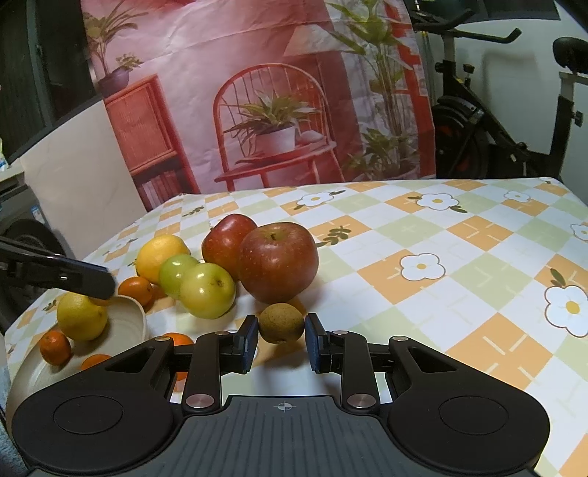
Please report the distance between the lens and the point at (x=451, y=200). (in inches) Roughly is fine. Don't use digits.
eleven inches
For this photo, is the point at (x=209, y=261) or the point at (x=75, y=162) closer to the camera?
the point at (x=209, y=261)
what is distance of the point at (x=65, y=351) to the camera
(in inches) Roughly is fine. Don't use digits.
eight inches
